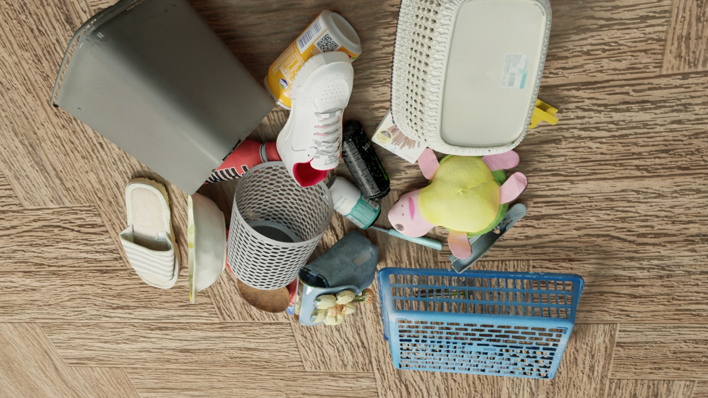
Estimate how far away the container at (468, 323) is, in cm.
95.5
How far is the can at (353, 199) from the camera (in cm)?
88.4
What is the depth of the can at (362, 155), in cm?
83.5
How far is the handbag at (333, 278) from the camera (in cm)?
89.8
